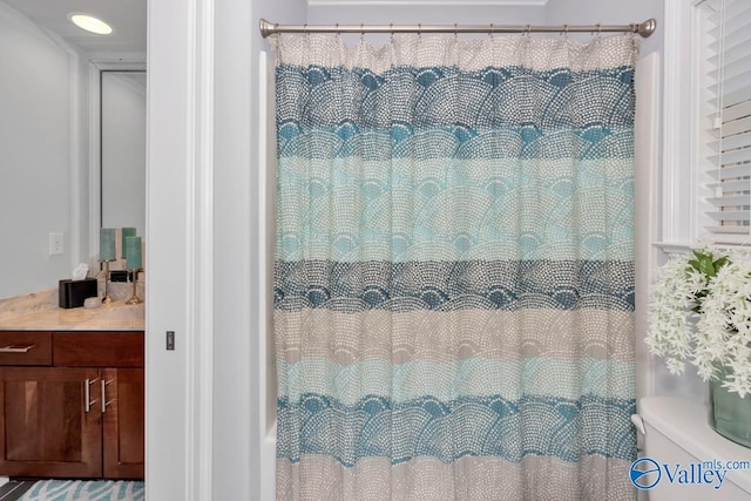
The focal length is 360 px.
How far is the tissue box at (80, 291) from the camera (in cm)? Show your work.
Edge pixels: (58, 293), (97, 293)
Actual size ≈ 22.6 cm
Apparent size = 97 - 58 = 39 px
Depth = focal length · actual size / apparent size = 360 · 22.6 / 39 = 208.6 cm
